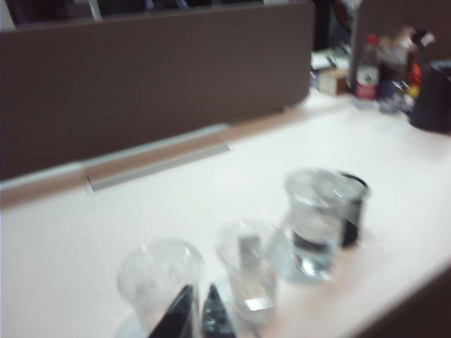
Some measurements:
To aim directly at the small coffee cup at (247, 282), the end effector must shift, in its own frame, down.
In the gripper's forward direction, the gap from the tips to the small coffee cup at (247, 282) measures 21.4 cm.
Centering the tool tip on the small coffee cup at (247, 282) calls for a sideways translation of 2.7 cm to the right.
